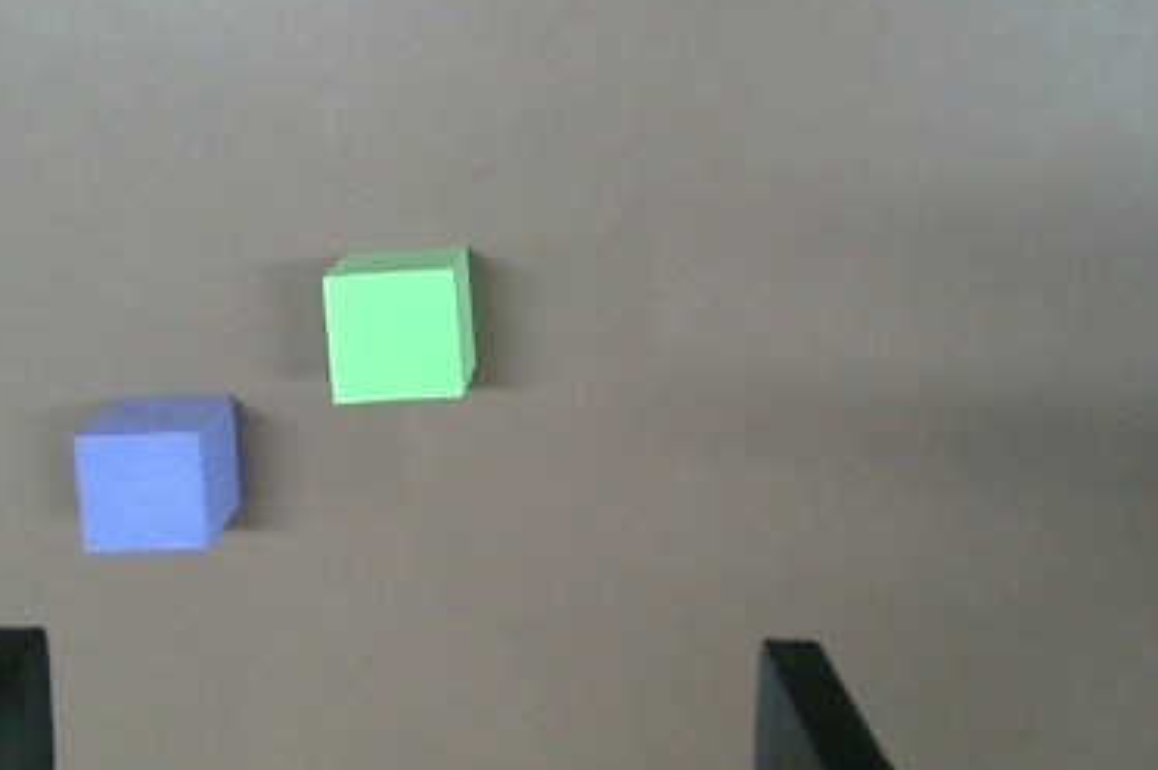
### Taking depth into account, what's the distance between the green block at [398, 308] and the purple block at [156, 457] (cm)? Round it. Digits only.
14

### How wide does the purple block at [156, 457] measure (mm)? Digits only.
76

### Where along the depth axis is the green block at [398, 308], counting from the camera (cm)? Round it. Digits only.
55

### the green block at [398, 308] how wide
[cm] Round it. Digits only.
6

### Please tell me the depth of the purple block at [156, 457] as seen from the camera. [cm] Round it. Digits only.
57

